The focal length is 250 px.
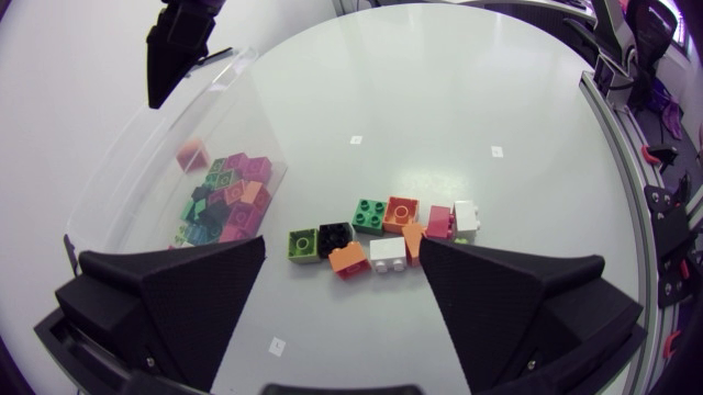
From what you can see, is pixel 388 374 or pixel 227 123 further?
pixel 227 123

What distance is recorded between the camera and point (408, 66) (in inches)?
17.50

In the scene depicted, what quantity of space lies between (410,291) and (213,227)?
0.658 ft

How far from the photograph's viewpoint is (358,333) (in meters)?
0.199

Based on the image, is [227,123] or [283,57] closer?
[227,123]

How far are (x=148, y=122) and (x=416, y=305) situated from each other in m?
0.395

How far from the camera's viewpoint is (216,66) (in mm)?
259

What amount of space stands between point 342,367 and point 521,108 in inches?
16.52

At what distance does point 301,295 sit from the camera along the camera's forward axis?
0.236 meters

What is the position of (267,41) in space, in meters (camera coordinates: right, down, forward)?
(-0.268, -0.503, 0.780)

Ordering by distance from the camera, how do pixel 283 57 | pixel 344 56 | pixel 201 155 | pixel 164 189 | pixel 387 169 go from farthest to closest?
pixel 283 57 > pixel 344 56 > pixel 387 169 > pixel 201 155 > pixel 164 189

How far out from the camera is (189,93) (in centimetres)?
30.5

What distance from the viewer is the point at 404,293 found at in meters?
0.212

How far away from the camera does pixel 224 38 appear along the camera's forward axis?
2.003ft

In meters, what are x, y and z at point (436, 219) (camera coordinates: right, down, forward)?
(0.088, 0.038, 0.215)

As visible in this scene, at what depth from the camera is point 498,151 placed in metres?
0.274

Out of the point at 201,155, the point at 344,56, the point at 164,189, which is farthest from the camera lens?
the point at 344,56

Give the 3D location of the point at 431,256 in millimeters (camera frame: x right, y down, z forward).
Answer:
(37, 31, 93)

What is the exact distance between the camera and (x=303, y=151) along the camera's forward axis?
1.200 ft

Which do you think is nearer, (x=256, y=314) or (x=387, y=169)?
(x=256, y=314)

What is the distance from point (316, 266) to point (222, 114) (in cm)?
18.2

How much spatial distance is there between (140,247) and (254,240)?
12.3 centimetres

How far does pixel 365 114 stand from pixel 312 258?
9.42 inches
